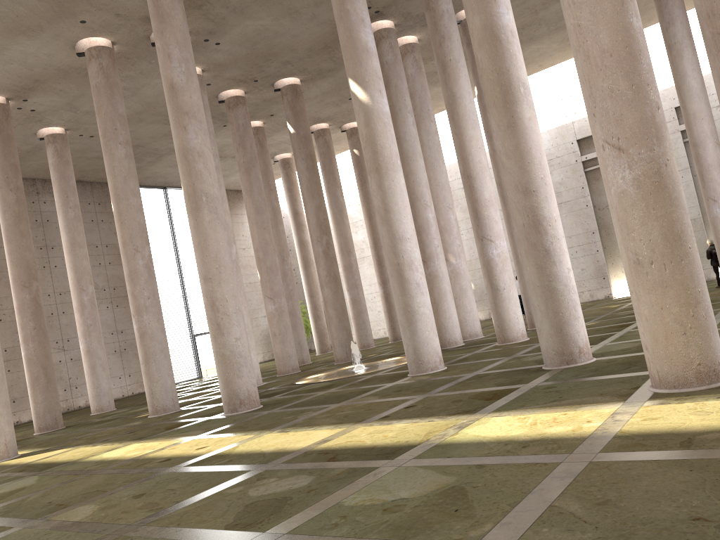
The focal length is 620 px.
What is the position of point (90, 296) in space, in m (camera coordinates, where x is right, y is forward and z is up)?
(-9.74, 22.51, -0.95)

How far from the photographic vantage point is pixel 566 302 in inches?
406

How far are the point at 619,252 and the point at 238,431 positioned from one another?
2222 cm

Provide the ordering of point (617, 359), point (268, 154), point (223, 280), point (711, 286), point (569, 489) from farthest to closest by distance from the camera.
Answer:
point (268, 154), point (711, 286), point (223, 280), point (617, 359), point (569, 489)

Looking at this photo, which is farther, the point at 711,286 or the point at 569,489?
the point at 711,286

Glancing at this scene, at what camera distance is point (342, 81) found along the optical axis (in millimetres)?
24120

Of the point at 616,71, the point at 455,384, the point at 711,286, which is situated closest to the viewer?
the point at 616,71

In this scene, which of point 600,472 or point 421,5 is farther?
point 421,5

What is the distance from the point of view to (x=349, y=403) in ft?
36.9

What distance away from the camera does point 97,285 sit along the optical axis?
96.4 feet

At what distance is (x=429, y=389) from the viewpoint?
10935 mm

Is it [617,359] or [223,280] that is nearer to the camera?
[617,359]

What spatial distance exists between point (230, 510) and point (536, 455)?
2831 millimetres

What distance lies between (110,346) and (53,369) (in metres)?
10.4

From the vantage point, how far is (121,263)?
30613 mm

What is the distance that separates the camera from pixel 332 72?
75.6 feet

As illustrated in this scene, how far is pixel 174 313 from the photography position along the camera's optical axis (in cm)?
3281

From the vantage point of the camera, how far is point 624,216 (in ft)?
23.2

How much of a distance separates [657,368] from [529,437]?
194 centimetres

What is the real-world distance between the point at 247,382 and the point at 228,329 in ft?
4.00

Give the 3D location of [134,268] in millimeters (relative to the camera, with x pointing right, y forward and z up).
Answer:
(-6076, 16811, 47)

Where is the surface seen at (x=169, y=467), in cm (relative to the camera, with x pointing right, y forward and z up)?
(-263, 859, -273)

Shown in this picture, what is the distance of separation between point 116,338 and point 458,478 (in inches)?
1075
